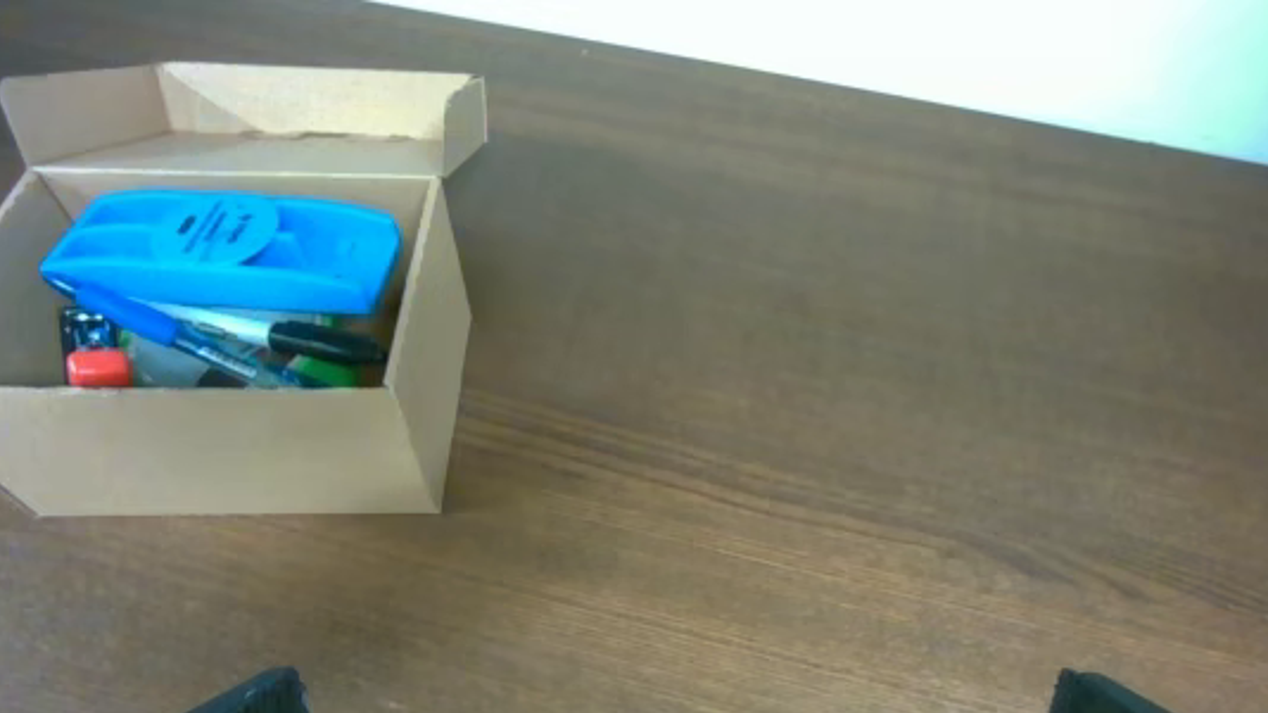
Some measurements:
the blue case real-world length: 5.8 in
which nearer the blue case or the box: The blue case
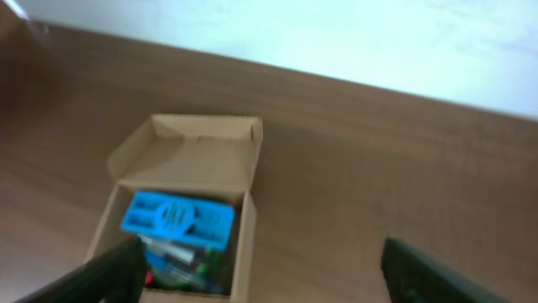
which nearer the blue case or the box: The blue case
